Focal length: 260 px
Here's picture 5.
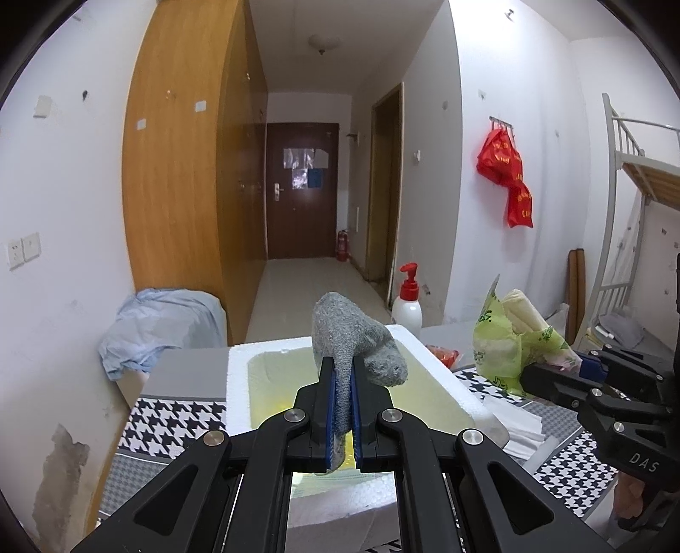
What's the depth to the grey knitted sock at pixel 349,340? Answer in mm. about 125 millimetres
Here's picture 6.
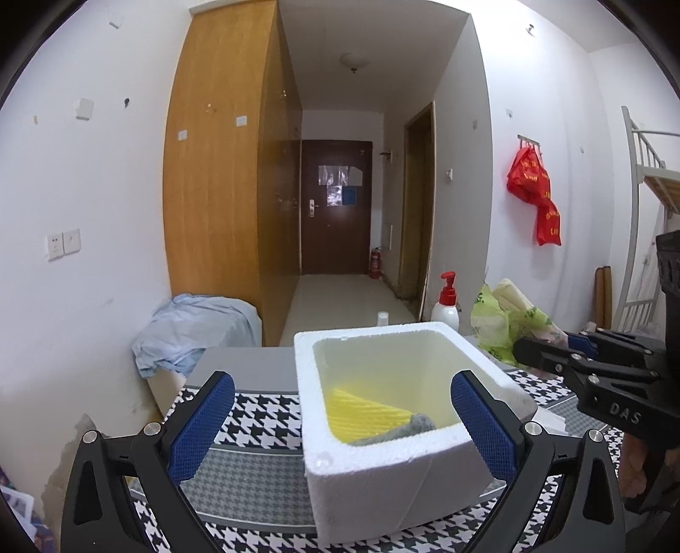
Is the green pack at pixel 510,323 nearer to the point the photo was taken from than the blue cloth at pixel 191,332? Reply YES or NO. YES
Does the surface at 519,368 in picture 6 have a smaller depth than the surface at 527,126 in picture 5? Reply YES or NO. YES
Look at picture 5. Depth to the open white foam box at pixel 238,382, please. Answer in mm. about 184 millimetres
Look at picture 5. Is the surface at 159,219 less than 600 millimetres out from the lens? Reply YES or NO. NO
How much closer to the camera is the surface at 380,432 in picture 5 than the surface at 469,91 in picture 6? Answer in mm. 1080 millimetres
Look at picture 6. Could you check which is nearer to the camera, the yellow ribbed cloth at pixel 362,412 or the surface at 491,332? the surface at 491,332
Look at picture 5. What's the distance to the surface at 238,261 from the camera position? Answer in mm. about 1737 millimetres
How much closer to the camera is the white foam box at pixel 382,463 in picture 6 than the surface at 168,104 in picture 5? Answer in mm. 718 millimetres
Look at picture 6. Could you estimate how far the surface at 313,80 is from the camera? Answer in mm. about 2216 millimetres
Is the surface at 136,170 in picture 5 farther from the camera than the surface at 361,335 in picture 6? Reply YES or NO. YES
